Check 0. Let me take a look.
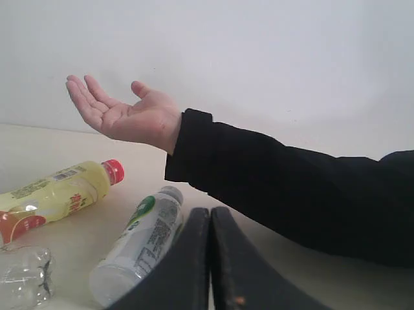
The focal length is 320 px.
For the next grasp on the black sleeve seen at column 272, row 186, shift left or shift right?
right
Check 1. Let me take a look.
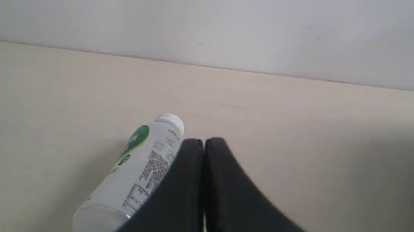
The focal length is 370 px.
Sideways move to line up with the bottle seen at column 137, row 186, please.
left by 54 mm
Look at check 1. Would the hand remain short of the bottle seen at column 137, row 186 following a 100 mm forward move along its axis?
yes
